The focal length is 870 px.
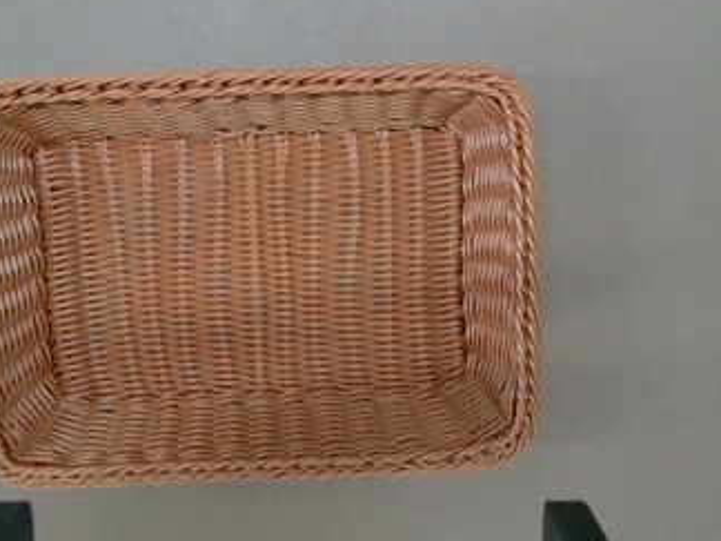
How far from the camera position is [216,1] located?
1.749 feet

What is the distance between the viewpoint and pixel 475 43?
54.7cm

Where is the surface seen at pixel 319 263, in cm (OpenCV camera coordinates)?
(-2.7, -0.5, 56.8)

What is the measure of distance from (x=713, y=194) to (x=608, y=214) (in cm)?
7.2

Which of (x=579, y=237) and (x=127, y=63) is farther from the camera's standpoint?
(x=579, y=237)

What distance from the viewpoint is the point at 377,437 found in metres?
0.55

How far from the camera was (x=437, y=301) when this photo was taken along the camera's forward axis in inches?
22.69

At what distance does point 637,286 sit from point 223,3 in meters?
0.33

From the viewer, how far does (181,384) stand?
0.58 meters

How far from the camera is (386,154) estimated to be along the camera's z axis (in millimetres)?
556

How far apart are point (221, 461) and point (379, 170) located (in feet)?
0.68

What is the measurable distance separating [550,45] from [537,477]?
292 mm

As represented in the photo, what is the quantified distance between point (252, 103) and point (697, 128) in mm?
293

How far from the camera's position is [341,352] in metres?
0.58

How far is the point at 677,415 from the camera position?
0.60 metres

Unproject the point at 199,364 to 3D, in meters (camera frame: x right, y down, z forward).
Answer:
(-0.107, 0.061, 0.577)

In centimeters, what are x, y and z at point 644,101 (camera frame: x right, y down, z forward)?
(18.6, -11.1, 56.0)

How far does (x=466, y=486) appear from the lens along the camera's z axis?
0.60m

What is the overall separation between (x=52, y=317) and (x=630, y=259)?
1.261 feet

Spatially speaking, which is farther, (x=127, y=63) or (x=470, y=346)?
(x=470, y=346)

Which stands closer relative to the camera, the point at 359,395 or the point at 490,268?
the point at 490,268
